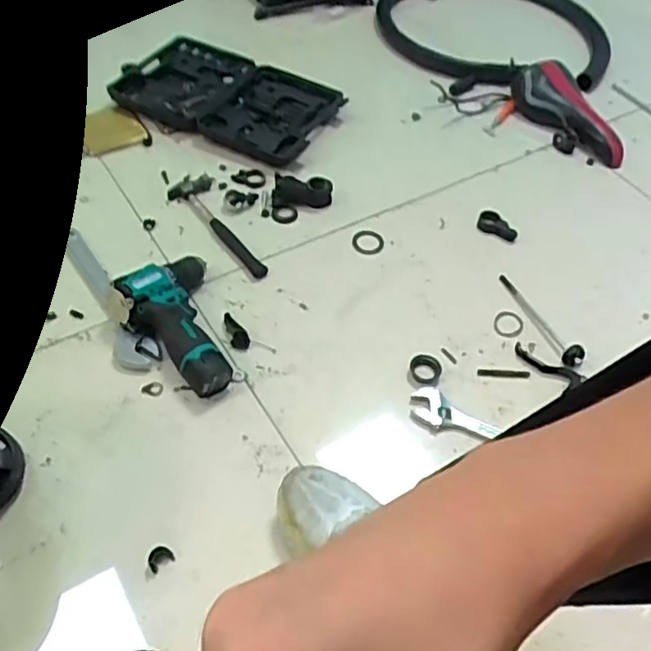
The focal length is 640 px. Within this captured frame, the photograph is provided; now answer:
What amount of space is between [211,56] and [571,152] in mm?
705

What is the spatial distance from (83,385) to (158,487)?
177mm

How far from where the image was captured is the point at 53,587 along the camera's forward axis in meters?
0.66

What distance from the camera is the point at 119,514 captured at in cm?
71.5

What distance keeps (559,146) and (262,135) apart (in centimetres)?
55.5

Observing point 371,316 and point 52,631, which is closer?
point 52,631

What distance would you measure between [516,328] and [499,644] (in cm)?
78.4

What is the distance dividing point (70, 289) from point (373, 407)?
0.46m

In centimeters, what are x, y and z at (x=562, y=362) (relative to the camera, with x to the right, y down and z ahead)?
(32.7, 5.1, 88.0)

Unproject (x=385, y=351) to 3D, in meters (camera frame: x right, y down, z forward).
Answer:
(0.084, 0.036, 0.885)

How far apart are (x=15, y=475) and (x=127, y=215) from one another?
446 millimetres

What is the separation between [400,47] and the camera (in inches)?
52.62

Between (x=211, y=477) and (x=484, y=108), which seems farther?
(x=484, y=108)

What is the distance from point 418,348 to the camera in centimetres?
89.0

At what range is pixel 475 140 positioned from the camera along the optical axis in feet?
4.00

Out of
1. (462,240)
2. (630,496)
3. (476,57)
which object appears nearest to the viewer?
(630,496)

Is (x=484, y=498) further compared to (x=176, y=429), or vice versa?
(x=176, y=429)

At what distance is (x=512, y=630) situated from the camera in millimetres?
172

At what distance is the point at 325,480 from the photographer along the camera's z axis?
27.20 inches

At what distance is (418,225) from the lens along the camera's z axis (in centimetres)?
104.9

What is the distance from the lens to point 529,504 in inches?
7.27

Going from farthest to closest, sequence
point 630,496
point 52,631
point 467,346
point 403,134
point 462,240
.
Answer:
point 403,134 > point 462,240 > point 467,346 > point 52,631 > point 630,496

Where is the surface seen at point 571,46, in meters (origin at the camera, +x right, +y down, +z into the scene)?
(0.549, -0.625, 1.427)
